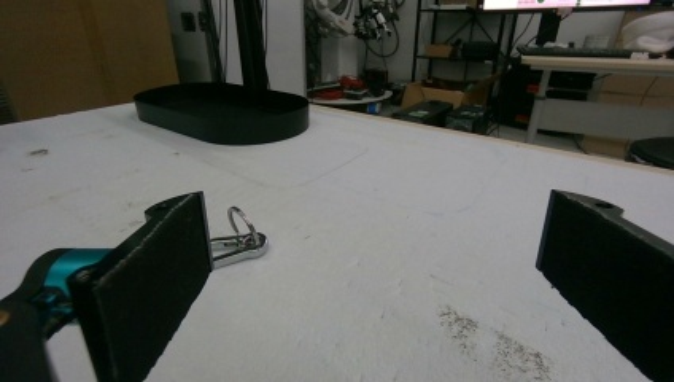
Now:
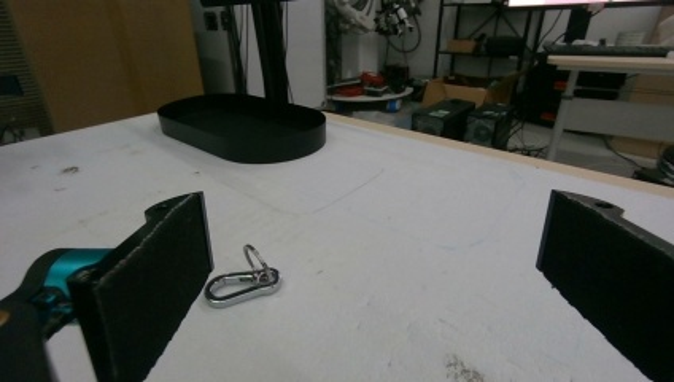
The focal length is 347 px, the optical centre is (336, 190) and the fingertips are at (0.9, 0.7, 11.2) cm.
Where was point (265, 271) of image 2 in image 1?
[252, 235]
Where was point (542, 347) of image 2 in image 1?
[533, 296]
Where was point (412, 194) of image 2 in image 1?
[398, 169]
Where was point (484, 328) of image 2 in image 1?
[475, 282]
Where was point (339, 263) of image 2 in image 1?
[327, 229]
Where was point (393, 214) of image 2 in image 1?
[379, 185]
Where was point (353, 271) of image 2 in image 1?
[342, 235]
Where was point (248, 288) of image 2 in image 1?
[233, 252]
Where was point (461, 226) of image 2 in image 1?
[448, 195]
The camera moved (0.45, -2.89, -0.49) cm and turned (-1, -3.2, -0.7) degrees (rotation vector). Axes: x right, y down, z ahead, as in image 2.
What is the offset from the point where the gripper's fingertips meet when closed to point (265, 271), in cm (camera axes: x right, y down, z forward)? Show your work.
Match in image 1: (252, 235)
Lens distortion: small
With the camera's turn undone = (252, 235) rotated by (1, 3.2, 0.7) degrees = (272, 227)
Disparity in y = 227 - 271 = -44 px
Pixels from centre = 227 - 190 = 37 px
Depth = (focal length · move down - pixels from centre · move ahead) / disparity = (347 · (-2.89) - 37 · (-0.49)) / (-44) = (-1002.83 - (-18.13)) / (-44) = -984.7 / (-44) = 22.4 cm
Right of the camera = (x - centre x) · depth / focal length = (265 - 336) · 22.4 / 347 = -4.6 cm
Down from the camera = (y - centre y) · depth / focal length = (271 - 190) · 22.4 / 347 = 5.2 cm
From the fingertips = (right, down, depth) - fingertips = (-4.6, 5.2, 22.4) - (0.9, 0.7, 11.2) = (-5.5, 4.5, 11.2) cm
Between the fingers? no
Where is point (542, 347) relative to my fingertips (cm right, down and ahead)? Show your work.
Match in image 1: (533, 296)
Lens distortion: small
With the camera's turn undone = (533, 296) rotated by (1, 3.2, 0.7) degrees = (557, 295)
Disparity in y = 295 - 347 = -52 px
Pixels from centre = 295 - 190 = 105 px
Depth = (focal length · move down - pixels from centre · move ahead) / disparity = (347 · (-2.89) - 105 · (-0.49)) / (-52) = (-1002.83 - (-51.45)) / (-52) = -951.38 / (-52) = 18.3 cm
Right of the camera = (x - centre x) · depth / focal length = (542 - 336) · 18.3 / 347 = 10.9 cm
Down from the camera = (y - centre y) · depth / focal length = (347 - 190) · 18.3 / 347 = 8.3 cm
From the fingertips = (right, down, depth) - fingertips = (10.9, 8.3, 18.3) - (0.9, 0.7, 11.2) = (10.0, 7.6, 7.1) cm
Between the fingers? no
